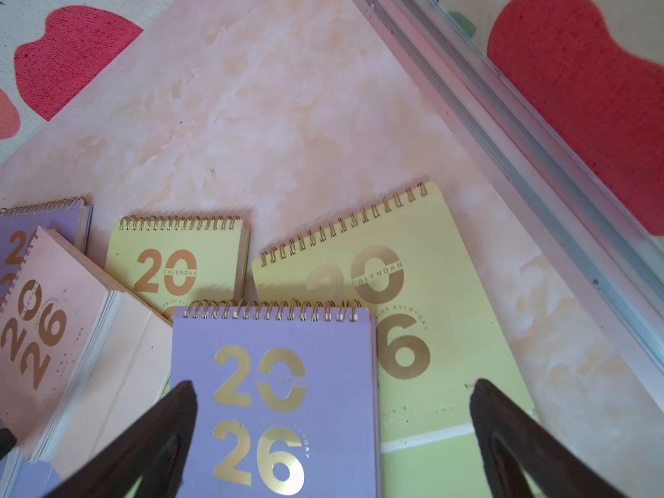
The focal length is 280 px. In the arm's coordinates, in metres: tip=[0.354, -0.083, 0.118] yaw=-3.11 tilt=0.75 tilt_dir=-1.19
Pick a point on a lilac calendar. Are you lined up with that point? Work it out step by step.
Lilac calendar: at (279, 366)
Where the gripper would land, going straight down: (374, 356)
Error right in the image ≈ -0.065 m
Error up in the image ≈ -0.010 m
Image right, in the arm's axes = (cos(yaw), sin(yaw)) = (cos(-3.11), sin(-3.11)) = (-1.000, -0.032)
Image up, in the arm's axes = (-sin(yaw), cos(yaw)) = (0.032, -1.000)
Move = error right × image right + error up × image up = -0.065 × (-1.000, -0.032) + (-0.010) × (0.032, -1.000) = (0.065, 0.012) m
Target = tip + move = (0.354, -0.083) + (0.065, 0.012) = (0.419, -0.071) m
Length of the move = √(0.065² + 0.012²) = 0.066 m
Lined up (within 0.02 m)? 0.066 ≥ 0.02, so no
